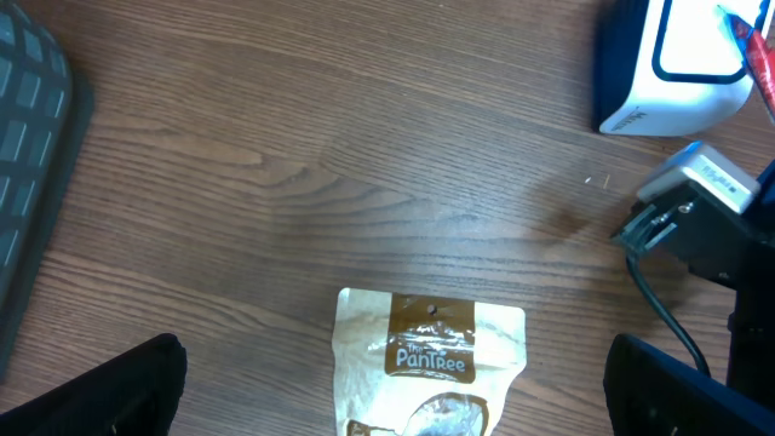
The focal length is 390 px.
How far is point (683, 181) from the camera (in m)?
0.208
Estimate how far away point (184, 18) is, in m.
0.337
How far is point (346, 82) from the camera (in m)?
0.338
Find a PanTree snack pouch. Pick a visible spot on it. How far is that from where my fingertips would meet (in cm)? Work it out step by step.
Where the fingertips would meet: at (385, 358), depth ≈ 9.5 cm
PanTree snack pouch: at (431, 351), depth ≈ 31.1 cm
Ahead = object depth - fingertip depth = 31.1 - 9.5 = 21.6 cm
Right of the fingertips ≈ 3.4 cm
Down from the fingertips ≈ 7.1 cm
Distance = √(ahead² + right² + down²) = √(21.6² + 3.4² + 7.1²) = 23.0 cm
